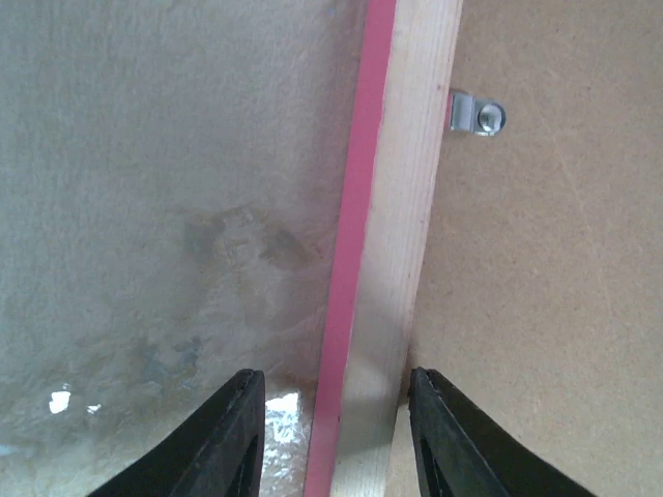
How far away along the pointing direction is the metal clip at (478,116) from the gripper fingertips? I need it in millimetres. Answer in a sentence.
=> Only counting the approach direction, the metal clip at (478,116) is forward of the fingertip plane by 26 mm.
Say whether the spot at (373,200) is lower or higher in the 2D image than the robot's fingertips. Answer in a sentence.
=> The spot at (373,200) is higher in the 2D image.
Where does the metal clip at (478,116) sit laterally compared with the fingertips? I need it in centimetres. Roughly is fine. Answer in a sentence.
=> The left/right gap between the gripper fingers and the metal clip at (478,116) measures 3 cm right.
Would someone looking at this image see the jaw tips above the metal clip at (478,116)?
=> No.
